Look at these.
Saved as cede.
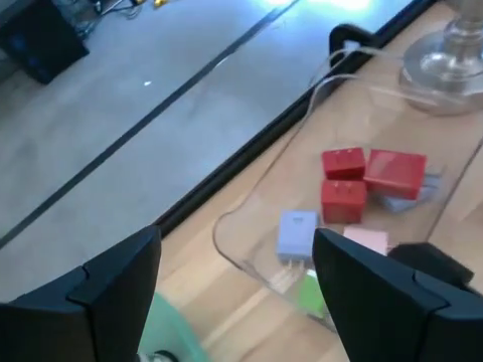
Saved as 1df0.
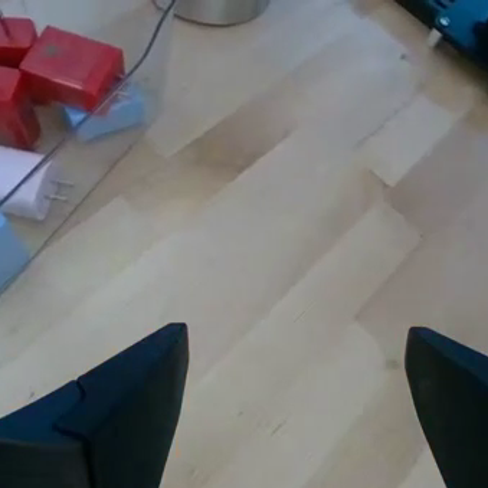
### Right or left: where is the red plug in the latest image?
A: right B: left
B: left

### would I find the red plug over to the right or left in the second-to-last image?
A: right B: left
A: right

